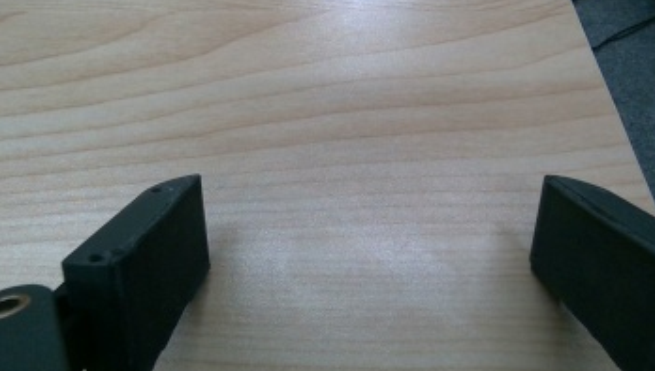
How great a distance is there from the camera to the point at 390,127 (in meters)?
0.121

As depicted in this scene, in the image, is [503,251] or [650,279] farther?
[503,251]

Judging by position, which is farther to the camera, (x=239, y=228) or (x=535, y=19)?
(x=535, y=19)

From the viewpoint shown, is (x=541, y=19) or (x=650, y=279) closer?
(x=650, y=279)

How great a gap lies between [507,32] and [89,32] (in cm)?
14.4

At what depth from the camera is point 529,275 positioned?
0.101 m

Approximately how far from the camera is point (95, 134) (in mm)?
121

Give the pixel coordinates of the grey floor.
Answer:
(648, 108)

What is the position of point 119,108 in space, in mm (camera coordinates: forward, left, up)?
(126, 64, 24)

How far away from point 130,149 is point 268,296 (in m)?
0.060

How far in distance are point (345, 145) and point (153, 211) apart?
61mm

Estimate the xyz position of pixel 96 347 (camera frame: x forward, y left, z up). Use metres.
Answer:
(0.063, 0.035, -0.025)

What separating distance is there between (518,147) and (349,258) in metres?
0.060

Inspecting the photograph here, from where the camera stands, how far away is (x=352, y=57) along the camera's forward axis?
134mm

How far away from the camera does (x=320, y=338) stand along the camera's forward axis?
9.6 centimetres

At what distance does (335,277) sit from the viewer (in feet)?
0.334

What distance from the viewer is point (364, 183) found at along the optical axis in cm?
11.3

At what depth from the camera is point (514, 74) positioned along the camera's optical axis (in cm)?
12.9
